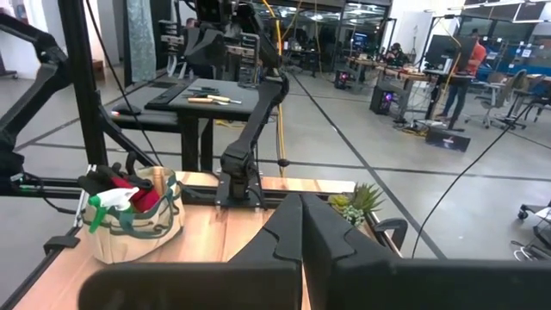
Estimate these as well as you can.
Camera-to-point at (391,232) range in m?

I'd say 0.74 m.

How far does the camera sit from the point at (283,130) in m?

It's roughly 4.03 m from the lens.

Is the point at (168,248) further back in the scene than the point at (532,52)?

No.

